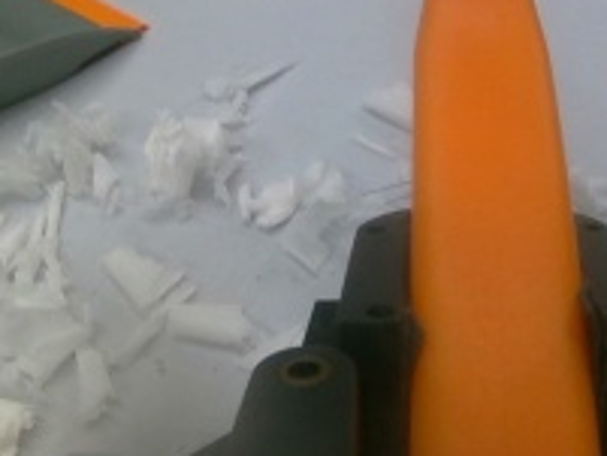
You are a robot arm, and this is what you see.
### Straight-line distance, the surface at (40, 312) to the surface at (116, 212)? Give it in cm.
4.2 cm

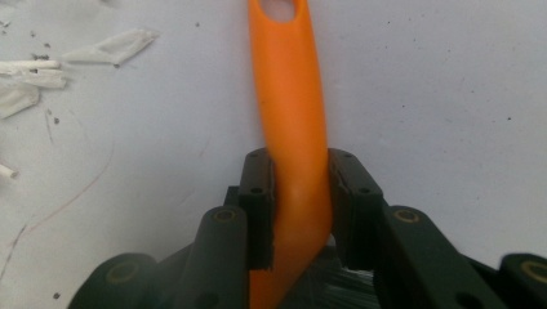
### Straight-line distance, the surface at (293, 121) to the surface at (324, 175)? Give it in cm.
1.9 cm

